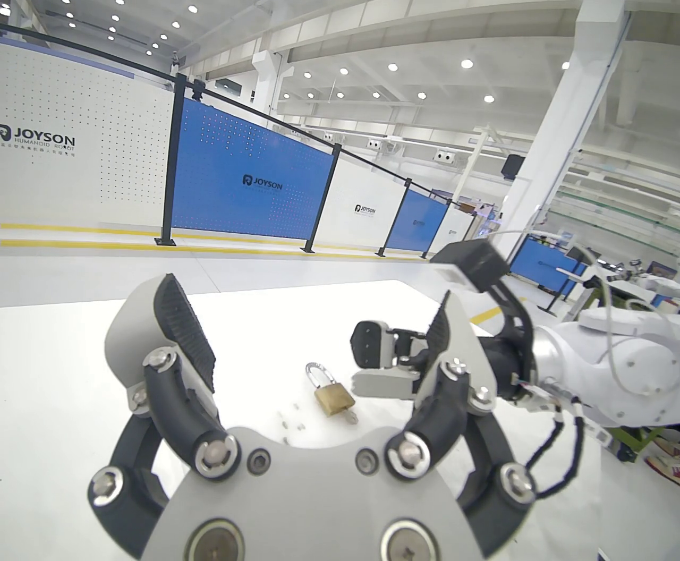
What distance is pixel (381,53) from the camera at? I need it in feet. No need to be exact. 23 ft
For this photo, is pixel (211,338) or pixel (377,205) closer to the camera? pixel (211,338)
Can you tell me whether pixel (365,201) or pixel (436,49) is closer to the camera? pixel (365,201)
How long would a straight line from pixel (436,49) to pixel (243,177) be? I need it in feet. No need to be exact. 26 ft
is pixel (243,177) behind pixel (351,263) depth-wise
True or false? false
